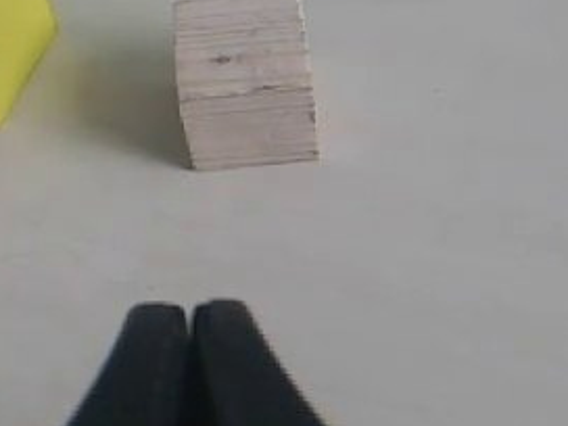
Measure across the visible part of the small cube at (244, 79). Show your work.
True size: about 4.9 cm
Endpoints: (177, 86), (310, 73)
Apparent size = sqrt((310 - 177)^2 + (86 - 73)^2) = 134 px
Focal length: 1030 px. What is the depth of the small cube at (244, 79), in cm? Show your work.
Distance from the camera = focal length * true size / apparent size = 1030 * 4.9 / 134 = 37.7 cm
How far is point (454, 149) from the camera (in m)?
0.402
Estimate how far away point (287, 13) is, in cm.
39.2
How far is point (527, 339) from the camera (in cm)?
35.4
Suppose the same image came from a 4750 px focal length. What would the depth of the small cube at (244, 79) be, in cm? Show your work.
Distance from the camera = focal length * true size / apparent size = 4750 * 4.9 / 134 = 173.7 cm
